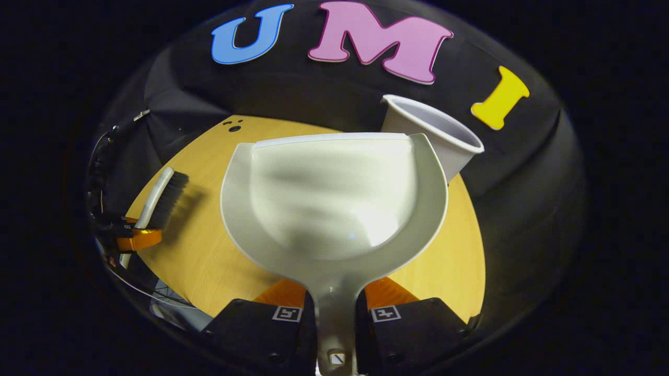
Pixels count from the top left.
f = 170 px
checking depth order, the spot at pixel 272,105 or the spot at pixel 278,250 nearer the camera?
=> spot at pixel 278,250
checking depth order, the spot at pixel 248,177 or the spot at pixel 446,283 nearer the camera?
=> spot at pixel 248,177
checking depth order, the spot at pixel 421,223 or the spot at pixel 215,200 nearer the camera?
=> spot at pixel 421,223
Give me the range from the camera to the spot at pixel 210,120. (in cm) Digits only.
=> 53.6
